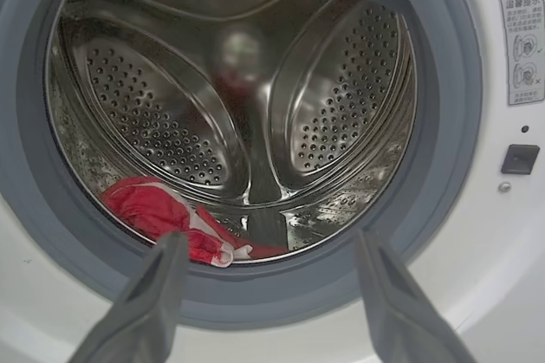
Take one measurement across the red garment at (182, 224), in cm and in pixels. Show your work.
Real span ≈ 17.2 cm
Opposite edges: (113, 186), (245, 259)
Apparent span = √((245 − 113)² + (259 − 186)²) = 151 px
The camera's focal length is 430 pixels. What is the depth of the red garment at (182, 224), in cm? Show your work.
Distance from the camera = focal length × real span / apparent span = 430 × 17.2 / 151 = 49.0 cm
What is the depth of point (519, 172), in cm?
30.9
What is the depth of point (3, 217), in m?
0.316
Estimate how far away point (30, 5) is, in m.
0.245
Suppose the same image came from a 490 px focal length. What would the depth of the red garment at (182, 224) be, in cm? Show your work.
Distance from the camera = focal length × real span / apparent span = 490 × 17.2 / 151 = 55.8 cm
